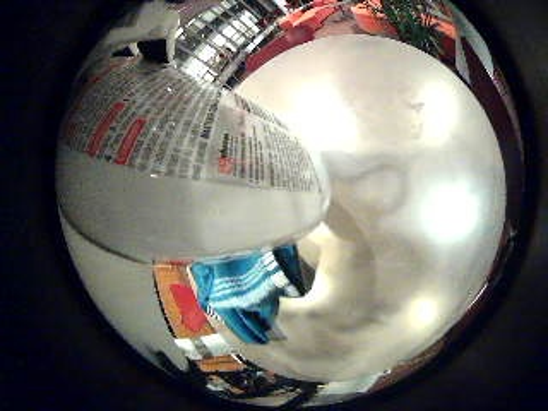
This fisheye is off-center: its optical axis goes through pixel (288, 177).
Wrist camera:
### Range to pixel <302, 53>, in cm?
around 29.0 cm

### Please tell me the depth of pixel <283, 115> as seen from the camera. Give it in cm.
around 23.5 cm

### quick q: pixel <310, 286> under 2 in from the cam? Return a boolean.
false

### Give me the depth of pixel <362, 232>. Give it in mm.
around 112 mm

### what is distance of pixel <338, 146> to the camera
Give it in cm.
around 15.4 cm

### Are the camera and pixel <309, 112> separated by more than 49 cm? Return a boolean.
false

